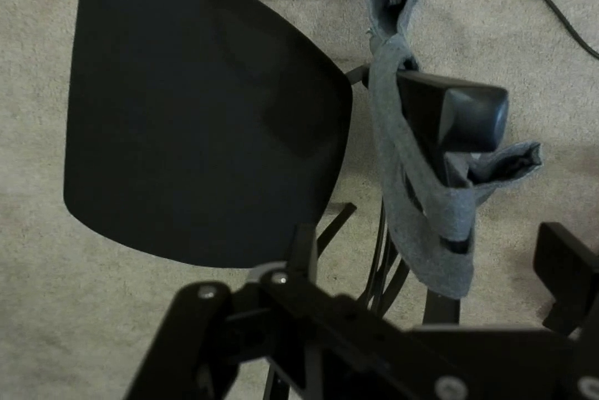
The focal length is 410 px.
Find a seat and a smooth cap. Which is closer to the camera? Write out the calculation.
Seat: at (200, 139), depth ≈ 61.0 cm
Smooth cap: at (473, 119), depth ≈ 15.1 cm
Comparison: 15.1 < 61.0
Answer: smooth cap
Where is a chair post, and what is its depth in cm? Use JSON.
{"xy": [424, 106], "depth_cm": 18.0}
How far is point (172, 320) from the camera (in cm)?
9.7
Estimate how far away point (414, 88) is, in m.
0.202
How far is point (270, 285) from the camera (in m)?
0.112
